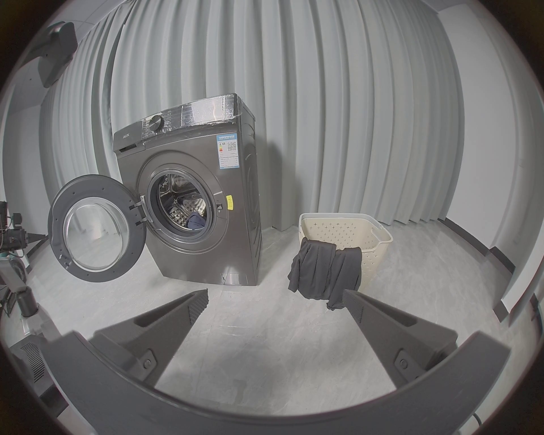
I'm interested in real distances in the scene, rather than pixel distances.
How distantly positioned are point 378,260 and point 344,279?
0.579ft

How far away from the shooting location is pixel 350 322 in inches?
20.47

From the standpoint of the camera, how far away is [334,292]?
535mm

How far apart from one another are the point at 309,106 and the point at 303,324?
1236 mm

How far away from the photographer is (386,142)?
875 mm

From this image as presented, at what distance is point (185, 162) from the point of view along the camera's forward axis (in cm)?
46.1

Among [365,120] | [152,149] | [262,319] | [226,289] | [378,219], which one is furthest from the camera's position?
[378,219]

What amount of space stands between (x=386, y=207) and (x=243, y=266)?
133.8 centimetres

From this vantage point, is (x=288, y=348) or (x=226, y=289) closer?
(x=288, y=348)

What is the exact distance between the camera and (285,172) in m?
1.005

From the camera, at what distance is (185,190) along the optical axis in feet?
2.670

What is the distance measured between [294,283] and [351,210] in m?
0.884

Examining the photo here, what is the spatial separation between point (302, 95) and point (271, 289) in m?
1.222

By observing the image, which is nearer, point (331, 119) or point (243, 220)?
point (243, 220)

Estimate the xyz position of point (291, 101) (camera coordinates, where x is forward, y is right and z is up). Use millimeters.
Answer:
(821, 127, 772)

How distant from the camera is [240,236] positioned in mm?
582

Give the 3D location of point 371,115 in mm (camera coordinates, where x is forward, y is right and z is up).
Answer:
(801, 709, 725)

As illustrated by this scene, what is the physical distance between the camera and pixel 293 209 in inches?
47.52

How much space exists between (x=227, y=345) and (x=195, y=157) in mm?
727

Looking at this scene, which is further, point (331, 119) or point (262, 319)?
point (331, 119)

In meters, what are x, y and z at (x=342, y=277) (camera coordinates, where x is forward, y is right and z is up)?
(0.507, 0.269, -0.230)

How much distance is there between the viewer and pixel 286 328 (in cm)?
53.2

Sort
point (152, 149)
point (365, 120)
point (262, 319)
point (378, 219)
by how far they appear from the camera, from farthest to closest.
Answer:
point (378, 219), point (365, 120), point (262, 319), point (152, 149)
